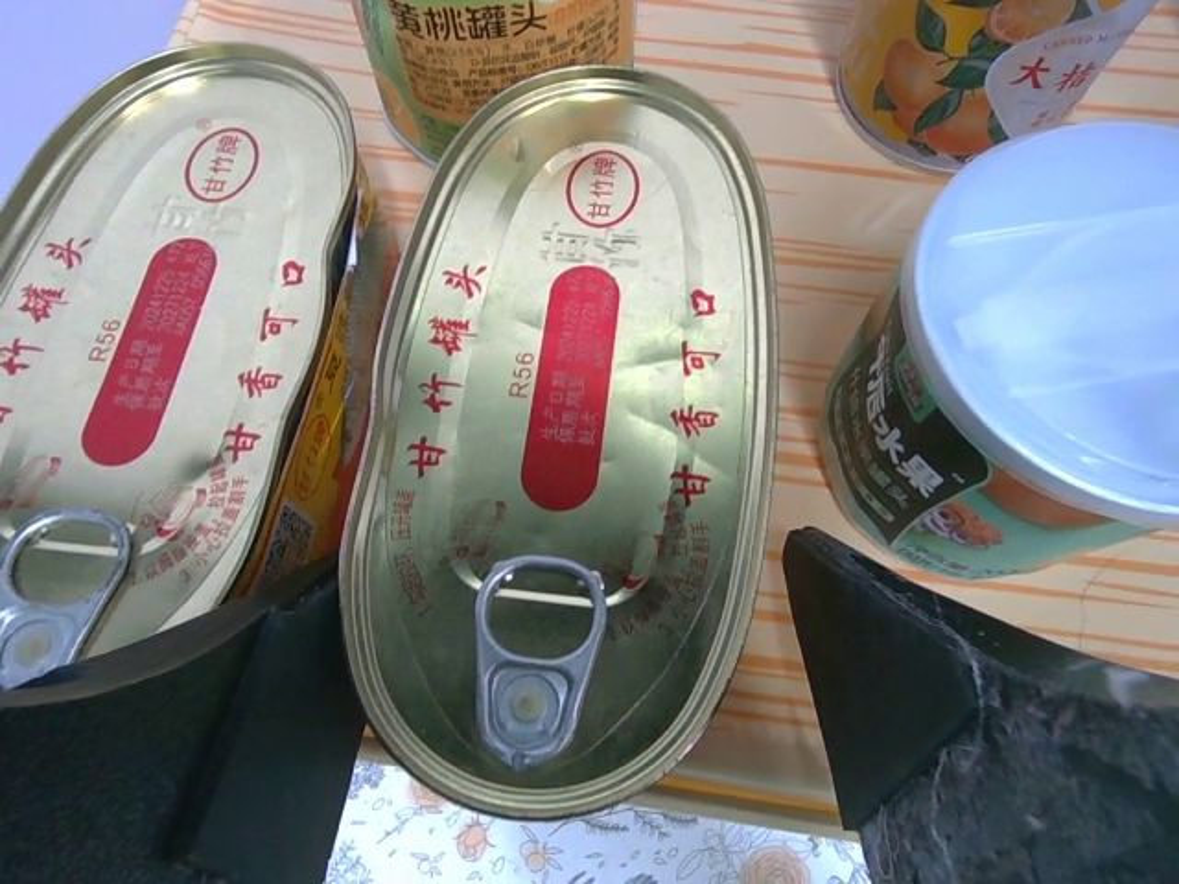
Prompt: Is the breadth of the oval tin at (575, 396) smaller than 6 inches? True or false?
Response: True.

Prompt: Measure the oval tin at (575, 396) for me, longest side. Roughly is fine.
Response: It comes to about 5 inches.

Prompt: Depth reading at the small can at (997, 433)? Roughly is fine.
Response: That's 4 inches.

